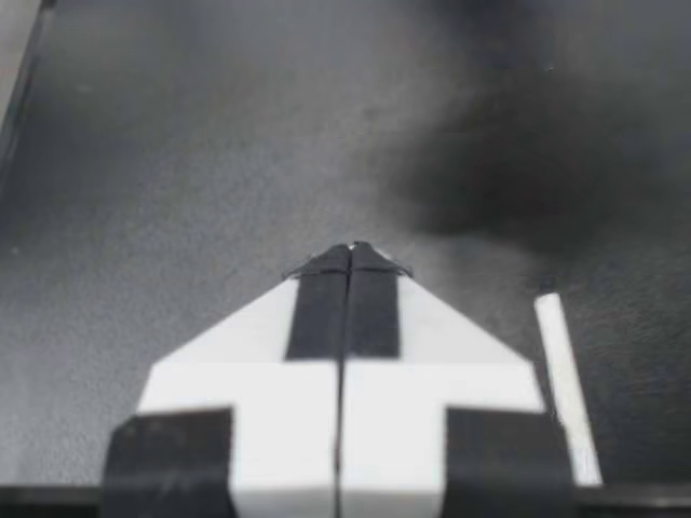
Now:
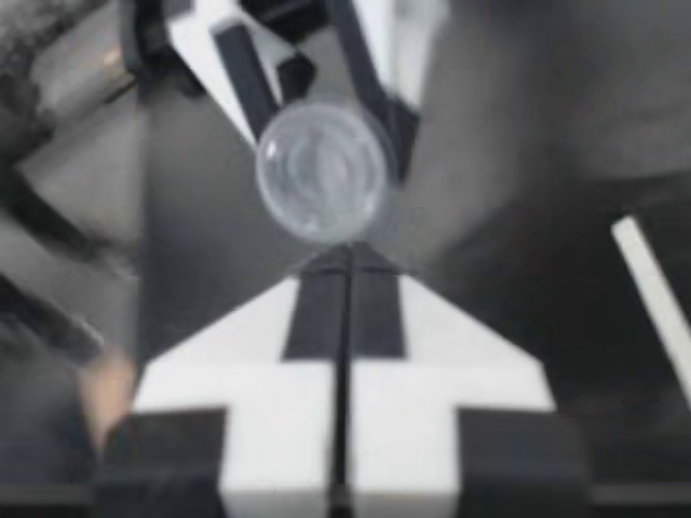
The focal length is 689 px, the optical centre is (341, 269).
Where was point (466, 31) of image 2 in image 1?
[437, 49]
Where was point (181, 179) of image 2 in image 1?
[84, 101]
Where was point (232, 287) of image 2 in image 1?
[120, 246]
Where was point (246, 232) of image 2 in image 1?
[149, 188]
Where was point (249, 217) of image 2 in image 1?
[156, 172]
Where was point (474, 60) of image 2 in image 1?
[439, 83]
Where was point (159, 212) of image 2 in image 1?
[48, 130]
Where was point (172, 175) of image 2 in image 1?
[73, 92]
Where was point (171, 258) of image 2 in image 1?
[52, 189]
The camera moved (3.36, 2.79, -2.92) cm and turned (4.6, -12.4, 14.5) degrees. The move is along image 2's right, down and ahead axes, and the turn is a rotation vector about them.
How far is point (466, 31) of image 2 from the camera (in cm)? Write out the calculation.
Match in image 1: (437, 49)
Lens distortion: small
Without the rotation = (437, 49) rotated by (-4.6, 12.4, -14.5) degrees = (536, 63)
Disparity in x = 536 - 466 = 70 px
Pixels from centre = 536 - 341 = 195 px
Depth = (focal length * move right - pixels from centre * move ahead) / disparity = (689 * 3.36 - 195 * (-2.92)) / 70 = (2315.04 - (-569.4)) / 70 = 2884.44 / 70 = 41.2 cm
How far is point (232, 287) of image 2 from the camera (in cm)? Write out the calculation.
Match in image 1: (120, 246)
Lens distortion: small
Without the rotation = (120, 246) rotated by (-4.6, 12.4, -14.5) degrees = (282, 336)
Disparity in x = 282 - 232 = 50 px
Pixels from centre = 282 - 341 = -59 px
Depth = (focal length * move right - pixels from centre * move ahead) / disparity = (689 * 3.36 - (-59) * (-2.92)) / 50 = (2315.04 - 172.28) / 50 = 2142.76 / 50 = 42.9 cm
